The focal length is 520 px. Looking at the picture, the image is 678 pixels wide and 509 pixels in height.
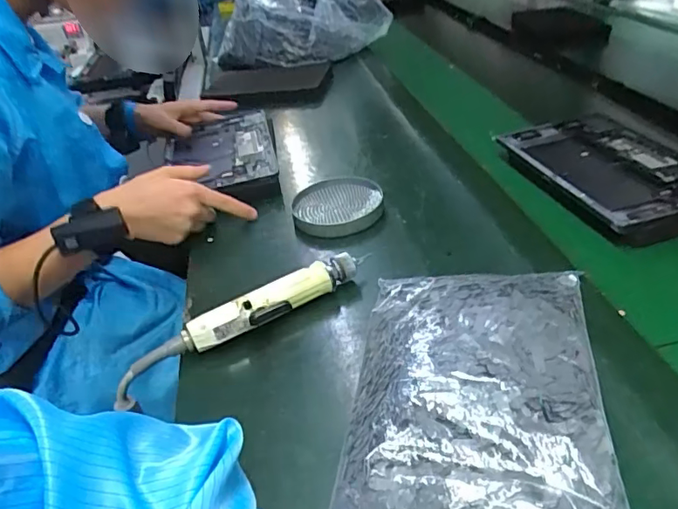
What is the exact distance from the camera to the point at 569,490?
1.033 ft

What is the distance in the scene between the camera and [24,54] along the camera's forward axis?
57.3 cm

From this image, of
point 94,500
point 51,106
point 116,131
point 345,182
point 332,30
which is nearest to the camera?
point 94,500

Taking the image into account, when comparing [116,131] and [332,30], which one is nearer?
[116,131]

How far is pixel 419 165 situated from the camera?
2.442ft

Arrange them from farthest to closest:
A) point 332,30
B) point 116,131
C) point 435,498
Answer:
1. point 332,30
2. point 116,131
3. point 435,498

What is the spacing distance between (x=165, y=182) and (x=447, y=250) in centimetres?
33.3

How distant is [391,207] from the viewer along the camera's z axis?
65.4 centimetres

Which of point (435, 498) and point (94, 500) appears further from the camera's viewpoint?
point (435, 498)

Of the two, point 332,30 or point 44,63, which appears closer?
point 44,63

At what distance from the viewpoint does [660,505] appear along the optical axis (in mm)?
313

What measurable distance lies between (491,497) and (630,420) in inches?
5.17

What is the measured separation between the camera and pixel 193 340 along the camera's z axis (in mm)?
470

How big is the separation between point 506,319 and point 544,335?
33 mm

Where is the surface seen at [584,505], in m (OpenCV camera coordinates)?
(0.149, 0.152, 0.307)

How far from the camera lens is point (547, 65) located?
3.613 feet

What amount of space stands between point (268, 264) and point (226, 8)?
1.382 m

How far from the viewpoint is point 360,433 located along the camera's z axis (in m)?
0.370

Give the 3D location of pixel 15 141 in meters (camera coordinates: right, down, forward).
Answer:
(-0.326, -0.114, 0.535)

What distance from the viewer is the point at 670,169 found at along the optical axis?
24.48 inches

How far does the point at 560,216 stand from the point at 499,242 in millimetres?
139

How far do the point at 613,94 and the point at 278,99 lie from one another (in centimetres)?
60.8

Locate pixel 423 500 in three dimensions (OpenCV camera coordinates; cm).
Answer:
(5.2, 15.1, 31.4)
